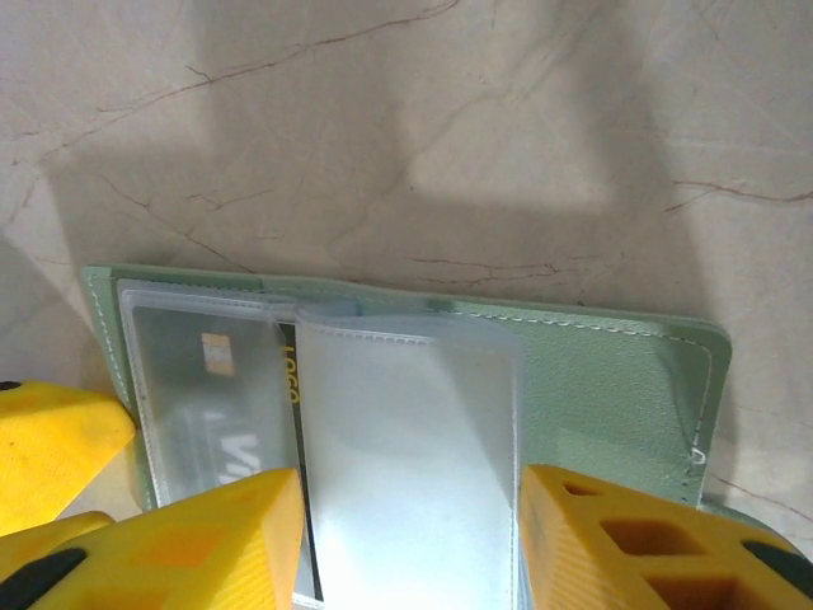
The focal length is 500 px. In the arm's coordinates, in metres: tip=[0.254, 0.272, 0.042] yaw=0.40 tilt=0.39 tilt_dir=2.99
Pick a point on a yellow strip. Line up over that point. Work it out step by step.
Yellow strip: pixel (290, 381)
Where the gripper would land: (429, 458)
Error right in the picture ≈ -0.036 m
Error up in the picture ≈ 0.010 m
Picture right, in the arm's axes = (cos(yaw), sin(yaw)) = (cos(0.40), sin(0.40)) = (0.921, 0.389)
Picture up, in the arm's axes = (-sin(yaw), cos(yaw)) = (-0.389, 0.921)
Move = error right * picture right + error up * picture up = -0.036 * (0.921, 0.389) + 0.010 * (-0.389, 0.921) = (-0.037, -0.005) m
New position = tip + move = (0.254, 0.272) + (-0.037, -0.005) = (0.217, 0.267) m
Length of the move = sqrt((-0.037)^2 + (-0.005)^2) = 0.037 m
Lined up before moving (within 0.02 m)? 0.037 >= 0.02, so no
